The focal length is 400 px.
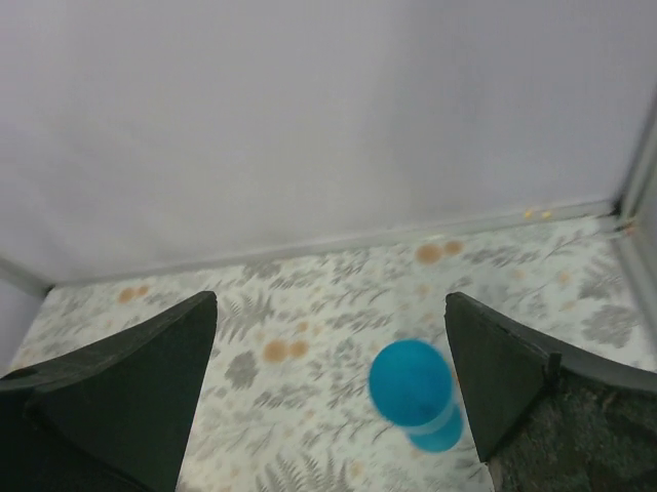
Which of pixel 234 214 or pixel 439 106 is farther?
pixel 234 214

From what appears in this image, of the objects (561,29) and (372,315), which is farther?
(372,315)

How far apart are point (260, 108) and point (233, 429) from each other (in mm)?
458

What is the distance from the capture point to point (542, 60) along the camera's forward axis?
1.486 ft

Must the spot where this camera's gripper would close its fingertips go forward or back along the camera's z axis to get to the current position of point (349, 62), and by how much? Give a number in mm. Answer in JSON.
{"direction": "forward", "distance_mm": 317}

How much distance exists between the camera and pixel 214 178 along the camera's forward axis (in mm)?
635

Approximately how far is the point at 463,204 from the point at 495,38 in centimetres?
27.2

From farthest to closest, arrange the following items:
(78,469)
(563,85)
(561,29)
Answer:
1. (563,85)
2. (561,29)
3. (78,469)

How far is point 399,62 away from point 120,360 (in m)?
0.467

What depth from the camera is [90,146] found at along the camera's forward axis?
58.9 cm

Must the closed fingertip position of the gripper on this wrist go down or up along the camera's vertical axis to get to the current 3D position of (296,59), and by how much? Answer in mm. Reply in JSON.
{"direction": "up", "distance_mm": 242}

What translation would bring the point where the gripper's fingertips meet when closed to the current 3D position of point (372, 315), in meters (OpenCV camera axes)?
(0.063, 0.082, 0.477)

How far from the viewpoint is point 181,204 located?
2.258ft

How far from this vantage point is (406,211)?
0.675 m

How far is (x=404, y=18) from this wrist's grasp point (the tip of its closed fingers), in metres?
0.390

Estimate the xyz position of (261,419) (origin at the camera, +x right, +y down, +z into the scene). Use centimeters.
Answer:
(-10.3, 24.8, 58.5)

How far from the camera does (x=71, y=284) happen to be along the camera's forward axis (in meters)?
0.909

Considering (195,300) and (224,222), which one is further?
(224,222)

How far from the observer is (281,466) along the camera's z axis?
537 mm

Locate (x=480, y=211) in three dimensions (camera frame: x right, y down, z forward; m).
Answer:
(0.247, -0.065, 0.665)

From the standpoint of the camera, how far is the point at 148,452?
0.312 ft

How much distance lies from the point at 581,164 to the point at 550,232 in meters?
0.106

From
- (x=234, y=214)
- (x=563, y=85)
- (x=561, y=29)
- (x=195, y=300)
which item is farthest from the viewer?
(x=234, y=214)

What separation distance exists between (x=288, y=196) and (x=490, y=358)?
1.882ft

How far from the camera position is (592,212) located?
61.7 centimetres

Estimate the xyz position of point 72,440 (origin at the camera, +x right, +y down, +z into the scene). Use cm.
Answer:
(-4.4, 3.2, 6.7)

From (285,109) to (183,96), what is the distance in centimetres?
13.3
